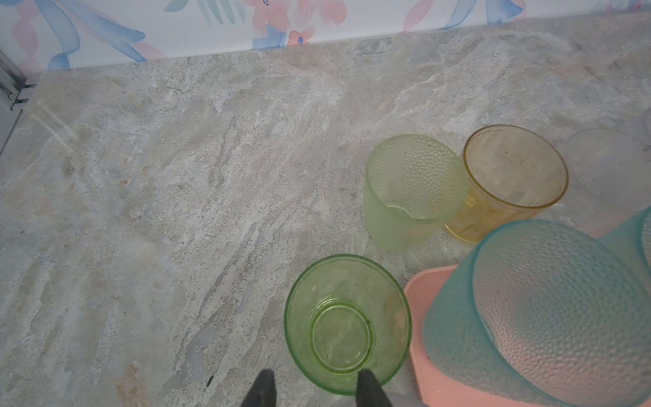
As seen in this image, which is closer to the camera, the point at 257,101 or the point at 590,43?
the point at 257,101

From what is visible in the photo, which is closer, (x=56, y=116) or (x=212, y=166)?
(x=212, y=166)

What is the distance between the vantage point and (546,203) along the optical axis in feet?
0.68

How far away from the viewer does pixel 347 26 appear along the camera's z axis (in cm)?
44.6

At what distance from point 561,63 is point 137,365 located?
22.98 inches

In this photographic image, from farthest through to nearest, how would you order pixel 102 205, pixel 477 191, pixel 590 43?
1. pixel 590 43
2. pixel 102 205
3. pixel 477 191

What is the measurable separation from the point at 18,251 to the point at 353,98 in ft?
1.28

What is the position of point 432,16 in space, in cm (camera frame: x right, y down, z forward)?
(16.3, -26.6, 45.5)

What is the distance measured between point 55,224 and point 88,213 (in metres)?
0.03

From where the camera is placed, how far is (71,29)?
39.4 cm

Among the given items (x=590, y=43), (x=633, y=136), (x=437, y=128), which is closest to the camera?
(x=633, y=136)

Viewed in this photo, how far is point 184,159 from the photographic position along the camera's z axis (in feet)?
1.05

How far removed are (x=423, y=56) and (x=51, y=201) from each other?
481mm

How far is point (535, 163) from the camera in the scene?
0.23 metres

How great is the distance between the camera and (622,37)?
1.401 feet

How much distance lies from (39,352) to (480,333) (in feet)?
1.07

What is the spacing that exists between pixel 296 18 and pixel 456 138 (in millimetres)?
280

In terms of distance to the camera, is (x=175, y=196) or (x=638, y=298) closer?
(x=638, y=298)

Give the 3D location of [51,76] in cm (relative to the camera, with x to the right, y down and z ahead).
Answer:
(-38.2, -16.4, 39.4)

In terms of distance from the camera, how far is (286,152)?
32.6cm

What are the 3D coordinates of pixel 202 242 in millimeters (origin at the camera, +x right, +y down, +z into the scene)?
(-120, 36, 271)

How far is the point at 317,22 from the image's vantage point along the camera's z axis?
43.5 cm

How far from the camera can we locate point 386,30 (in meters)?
0.46
